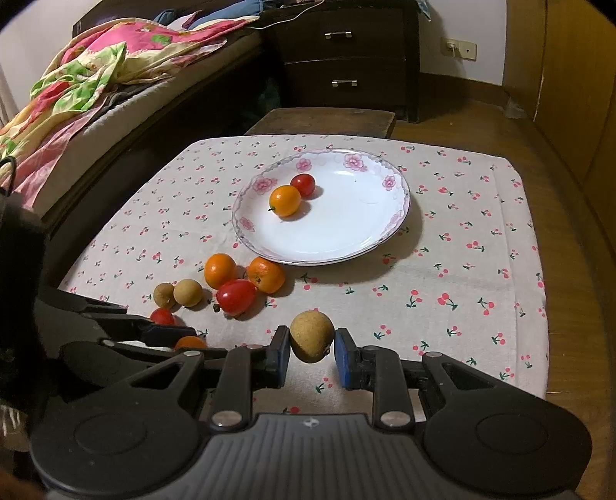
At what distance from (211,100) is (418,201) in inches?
25.64

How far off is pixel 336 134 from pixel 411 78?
0.655m

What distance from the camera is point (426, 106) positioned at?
1.053 meters

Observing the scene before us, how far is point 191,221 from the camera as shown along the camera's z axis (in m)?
0.349

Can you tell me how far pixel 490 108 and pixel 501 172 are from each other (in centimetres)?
113.6

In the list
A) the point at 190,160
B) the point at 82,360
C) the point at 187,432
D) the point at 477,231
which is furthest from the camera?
the point at 190,160

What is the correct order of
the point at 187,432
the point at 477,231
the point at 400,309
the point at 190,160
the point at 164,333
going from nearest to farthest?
the point at 187,432
the point at 164,333
the point at 400,309
the point at 477,231
the point at 190,160

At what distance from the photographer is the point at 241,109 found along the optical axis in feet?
2.651

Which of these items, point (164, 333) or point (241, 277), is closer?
point (164, 333)

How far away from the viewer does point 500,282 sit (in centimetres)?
22.3

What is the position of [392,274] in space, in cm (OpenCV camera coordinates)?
(7.5, 0.6, 25.3)

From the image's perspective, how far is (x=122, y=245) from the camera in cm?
34.6

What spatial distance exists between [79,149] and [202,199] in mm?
264

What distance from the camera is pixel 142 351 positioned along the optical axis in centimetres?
14.1

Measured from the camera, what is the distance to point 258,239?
28.6 cm

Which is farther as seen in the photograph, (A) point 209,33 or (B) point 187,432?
(A) point 209,33

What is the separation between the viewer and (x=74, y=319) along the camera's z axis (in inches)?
5.24

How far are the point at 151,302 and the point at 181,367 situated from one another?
240mm

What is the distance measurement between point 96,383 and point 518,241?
35.8 centimetres

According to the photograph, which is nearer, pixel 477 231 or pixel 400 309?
pixel 400 309

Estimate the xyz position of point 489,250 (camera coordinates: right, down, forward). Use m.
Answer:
(0.180, -0.017, 0.247)

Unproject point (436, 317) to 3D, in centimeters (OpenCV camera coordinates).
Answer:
(10.5, 4.1, 22.1)

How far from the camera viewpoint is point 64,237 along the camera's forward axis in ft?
1.112
